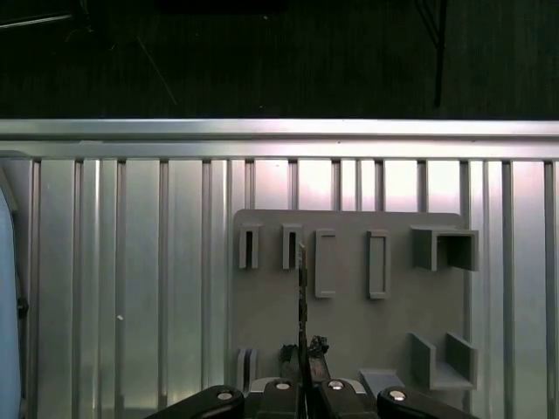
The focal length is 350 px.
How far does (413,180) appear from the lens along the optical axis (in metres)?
0.316

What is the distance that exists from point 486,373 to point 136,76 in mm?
1201

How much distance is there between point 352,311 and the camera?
307 millimetres

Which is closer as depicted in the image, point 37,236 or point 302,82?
point 37,236

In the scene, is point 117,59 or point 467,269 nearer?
point 467,269

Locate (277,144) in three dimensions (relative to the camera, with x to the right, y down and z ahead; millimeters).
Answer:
(-1, -64, 316)

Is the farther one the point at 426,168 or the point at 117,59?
the point at 117,59

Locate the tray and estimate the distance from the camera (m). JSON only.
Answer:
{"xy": [349, 332], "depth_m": 0.307}

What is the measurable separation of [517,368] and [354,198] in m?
0.214

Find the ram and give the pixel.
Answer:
(303, 279)

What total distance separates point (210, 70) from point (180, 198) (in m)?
0.933

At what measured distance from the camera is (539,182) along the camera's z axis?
316 mm

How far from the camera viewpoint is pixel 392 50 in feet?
3.678

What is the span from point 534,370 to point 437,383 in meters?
0.115

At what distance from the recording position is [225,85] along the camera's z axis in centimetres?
111.8

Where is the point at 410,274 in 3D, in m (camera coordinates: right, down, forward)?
(0.118, 0.054, 0.308)

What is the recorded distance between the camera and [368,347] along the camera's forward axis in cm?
30.7

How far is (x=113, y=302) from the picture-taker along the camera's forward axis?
31.3 cm

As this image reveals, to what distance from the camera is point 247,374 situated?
292mm
